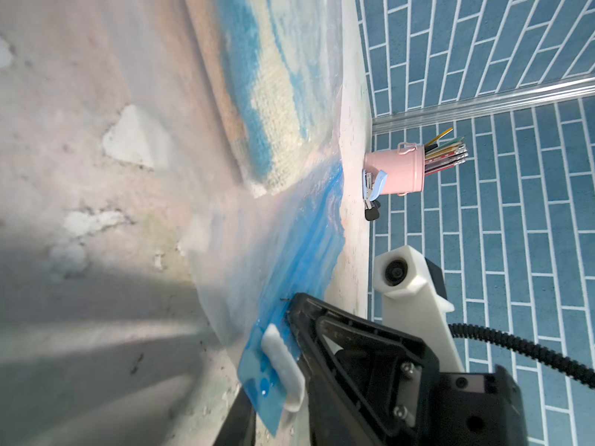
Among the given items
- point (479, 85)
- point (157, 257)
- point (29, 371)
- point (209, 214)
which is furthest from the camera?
point (479, 85)

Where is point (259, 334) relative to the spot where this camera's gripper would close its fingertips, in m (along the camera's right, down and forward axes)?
(-0.015, -0.002, 0.034)

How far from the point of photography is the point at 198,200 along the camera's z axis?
3.63 inches

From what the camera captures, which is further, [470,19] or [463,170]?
[463,170]

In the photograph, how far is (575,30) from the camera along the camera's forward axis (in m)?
0.531

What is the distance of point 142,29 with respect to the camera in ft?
0.244

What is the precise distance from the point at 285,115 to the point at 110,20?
0.268 ft

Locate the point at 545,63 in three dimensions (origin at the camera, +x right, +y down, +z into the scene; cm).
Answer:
(53.6, -32.2, 59.8)

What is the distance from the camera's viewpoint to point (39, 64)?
0.053 metres

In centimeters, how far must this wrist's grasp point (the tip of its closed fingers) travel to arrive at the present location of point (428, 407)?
7.8

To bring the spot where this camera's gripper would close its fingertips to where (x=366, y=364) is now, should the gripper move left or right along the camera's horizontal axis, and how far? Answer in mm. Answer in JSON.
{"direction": "right", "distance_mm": 45}

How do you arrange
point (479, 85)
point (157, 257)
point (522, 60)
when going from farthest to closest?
point (479, 85), point (522, 60), point (157, 257)

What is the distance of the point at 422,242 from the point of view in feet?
2.207

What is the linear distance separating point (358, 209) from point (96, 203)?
0.445 m

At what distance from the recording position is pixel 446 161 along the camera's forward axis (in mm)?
501

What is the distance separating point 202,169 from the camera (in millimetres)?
94

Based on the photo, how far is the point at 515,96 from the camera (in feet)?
2.191

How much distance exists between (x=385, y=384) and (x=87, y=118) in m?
0.154

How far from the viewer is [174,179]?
8.3 centimetres

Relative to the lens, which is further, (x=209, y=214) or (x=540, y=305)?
(x=540, y=305)

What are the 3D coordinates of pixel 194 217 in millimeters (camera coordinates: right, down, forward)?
(-38, -2, 91)

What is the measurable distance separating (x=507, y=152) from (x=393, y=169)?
1.157 ft

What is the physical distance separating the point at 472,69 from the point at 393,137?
0.216 m

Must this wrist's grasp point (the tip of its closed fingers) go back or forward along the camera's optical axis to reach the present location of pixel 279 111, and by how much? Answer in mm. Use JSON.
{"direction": "forward", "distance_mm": 37}

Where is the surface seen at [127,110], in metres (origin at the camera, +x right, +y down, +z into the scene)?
(-0.048, -0.029, 0.070)

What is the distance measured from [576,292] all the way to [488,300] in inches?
5.88

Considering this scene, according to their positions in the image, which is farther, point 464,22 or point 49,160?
point 464,22
